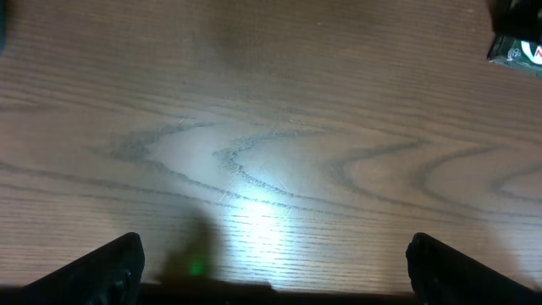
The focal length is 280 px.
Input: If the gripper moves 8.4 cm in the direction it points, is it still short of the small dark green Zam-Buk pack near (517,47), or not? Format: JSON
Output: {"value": true}
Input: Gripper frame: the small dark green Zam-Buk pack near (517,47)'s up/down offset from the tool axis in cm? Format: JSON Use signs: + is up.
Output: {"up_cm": 4.9}
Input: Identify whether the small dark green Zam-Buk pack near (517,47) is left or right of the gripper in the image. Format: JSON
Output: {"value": "right"}
